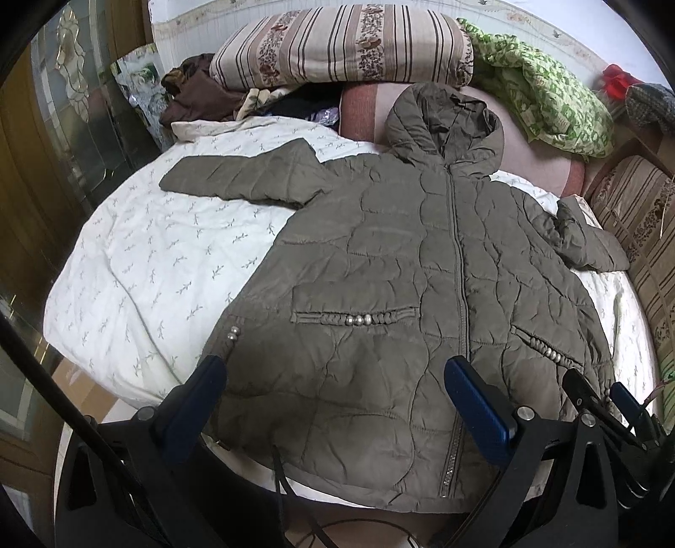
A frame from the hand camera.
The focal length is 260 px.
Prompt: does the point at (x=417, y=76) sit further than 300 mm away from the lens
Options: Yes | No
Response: Yes

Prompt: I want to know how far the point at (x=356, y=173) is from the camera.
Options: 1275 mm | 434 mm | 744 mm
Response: 434 mm

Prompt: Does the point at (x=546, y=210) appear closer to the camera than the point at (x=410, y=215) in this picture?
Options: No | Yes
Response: No

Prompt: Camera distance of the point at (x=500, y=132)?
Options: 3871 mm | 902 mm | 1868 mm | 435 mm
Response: 435 mm

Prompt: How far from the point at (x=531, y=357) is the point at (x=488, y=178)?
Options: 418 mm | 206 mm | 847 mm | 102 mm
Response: 418 mm

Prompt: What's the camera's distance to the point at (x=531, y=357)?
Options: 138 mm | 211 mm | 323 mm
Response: 211 mm

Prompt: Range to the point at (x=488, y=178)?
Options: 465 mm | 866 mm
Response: 465 mm

